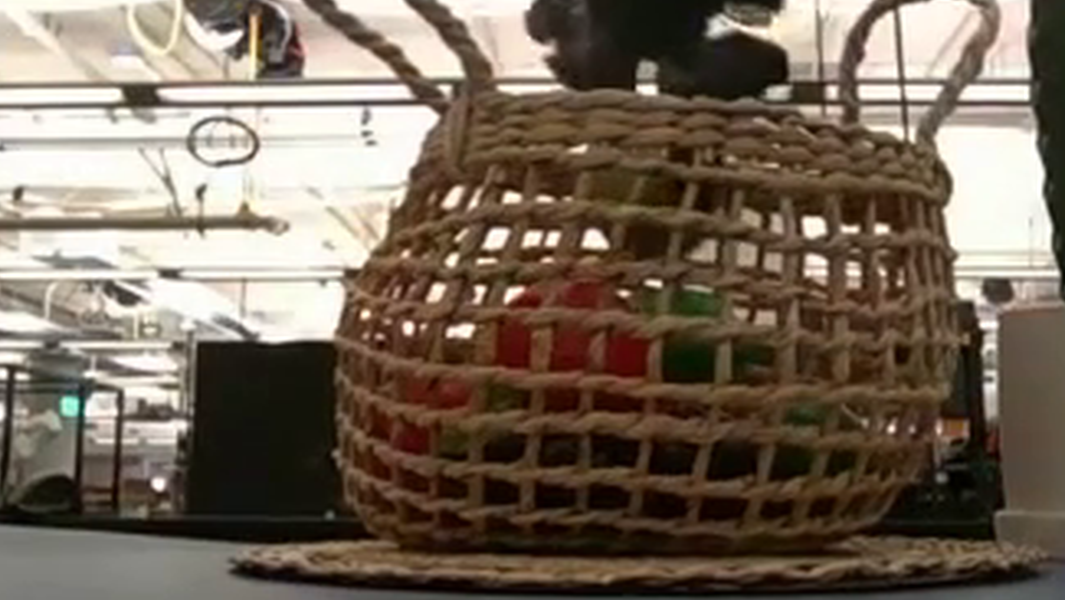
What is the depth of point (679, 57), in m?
0.47
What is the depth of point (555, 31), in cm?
57.5
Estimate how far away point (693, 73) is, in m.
0.46
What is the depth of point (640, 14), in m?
0.51
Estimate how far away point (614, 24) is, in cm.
51.2
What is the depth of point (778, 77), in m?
0.48
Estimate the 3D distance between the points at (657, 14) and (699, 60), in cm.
5.5
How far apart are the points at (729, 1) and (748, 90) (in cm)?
8.0
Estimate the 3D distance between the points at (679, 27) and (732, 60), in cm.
6.2
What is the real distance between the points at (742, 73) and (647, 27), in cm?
6.8
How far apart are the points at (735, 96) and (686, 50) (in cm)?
3.2
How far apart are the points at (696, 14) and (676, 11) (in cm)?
1.5
